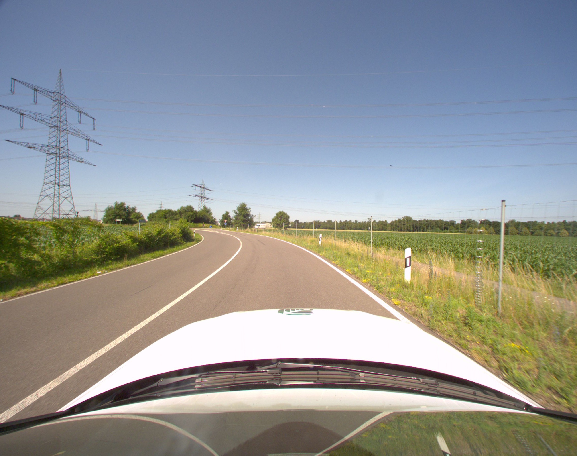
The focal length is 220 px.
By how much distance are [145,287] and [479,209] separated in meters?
8.04

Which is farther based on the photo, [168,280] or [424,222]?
[168,280]

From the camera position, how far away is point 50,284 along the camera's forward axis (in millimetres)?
6554

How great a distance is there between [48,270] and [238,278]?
278 inches

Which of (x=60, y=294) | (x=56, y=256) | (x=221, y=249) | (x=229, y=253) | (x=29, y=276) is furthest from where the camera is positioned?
(x=221, y=249)

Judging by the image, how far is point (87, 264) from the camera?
30.5 ft

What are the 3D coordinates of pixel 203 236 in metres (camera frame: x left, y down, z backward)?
(14.33, 1.58, -34.82)

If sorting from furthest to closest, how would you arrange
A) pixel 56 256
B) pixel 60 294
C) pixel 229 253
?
pixel 229 253
pixel 56 256
pixel 60 294

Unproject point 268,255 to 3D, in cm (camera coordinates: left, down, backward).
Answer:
(132, 157, -1199)

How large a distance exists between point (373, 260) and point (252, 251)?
8.09 m

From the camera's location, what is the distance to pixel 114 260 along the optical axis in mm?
10780

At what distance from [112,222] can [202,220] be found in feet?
109

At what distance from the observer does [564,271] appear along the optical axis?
321 inches

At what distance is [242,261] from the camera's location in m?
10.1

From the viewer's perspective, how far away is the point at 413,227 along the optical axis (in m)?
6.13

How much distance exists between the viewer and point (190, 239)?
24.1 meters

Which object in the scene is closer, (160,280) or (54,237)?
(160,280)

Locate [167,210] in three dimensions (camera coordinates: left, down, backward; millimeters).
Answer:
(40518, -5212, -69853)

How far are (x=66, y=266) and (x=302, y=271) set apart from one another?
29.6ft

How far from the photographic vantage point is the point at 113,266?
30.9 ft

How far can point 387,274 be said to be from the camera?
659 cm

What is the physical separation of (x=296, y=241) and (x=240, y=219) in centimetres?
5243
